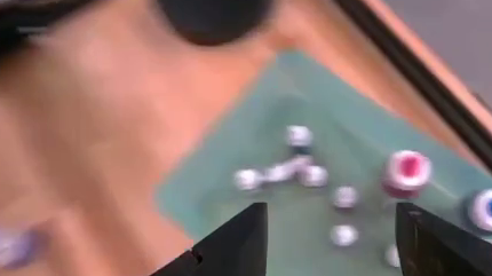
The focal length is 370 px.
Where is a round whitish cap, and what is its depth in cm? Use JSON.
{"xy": [410, 164], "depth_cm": 26.8}
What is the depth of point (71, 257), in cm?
35.9
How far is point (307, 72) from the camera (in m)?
0.408
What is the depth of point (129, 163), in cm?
38.8
